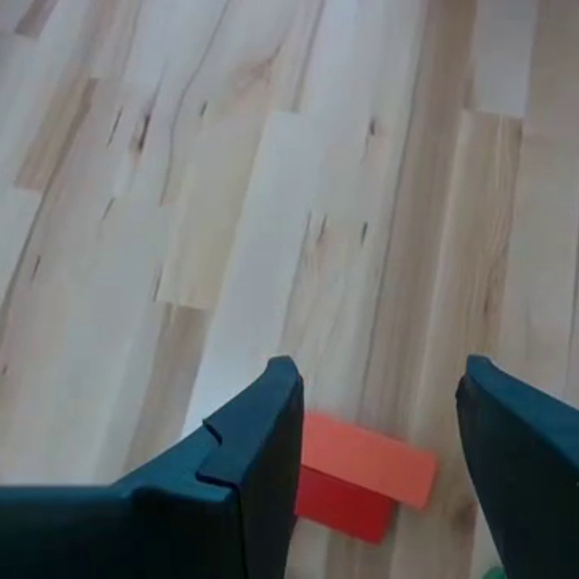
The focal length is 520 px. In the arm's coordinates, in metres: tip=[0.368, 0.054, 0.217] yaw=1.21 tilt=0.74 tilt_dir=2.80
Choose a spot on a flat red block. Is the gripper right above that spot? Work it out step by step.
Flat red block: pixel (344, 505)
Going straight down, the gripper lands at: (356, 459)
Error right in the picture ≈ -0.006 m
Error up in the picture ≈ -0.023 m
Picture right, in the arm's axes = (cos(yaw), sin(yaw)) = (cos(1.21), sin(1.21)) = (0.353, 0.936)
Picture up, in the arm's axes = (-sin(yaw), cos(yaw)) = (-0.936, 0.353)
Move = error right × picture right + error up × picture up = -0.006 × (0.353, 0.936) + (-0.023) × (-0.936, 0.353) = (0.019, -0.014) m
Target = tip + move = (0.368, 0.054) + (0.019, -0.014) = (0.387, 0.040) m
Distance to move = √(0.019² + (-0.014)²) = 0.024 m
Lined up (within 0.02 m)? 0.024 ≥ 0.02, so no
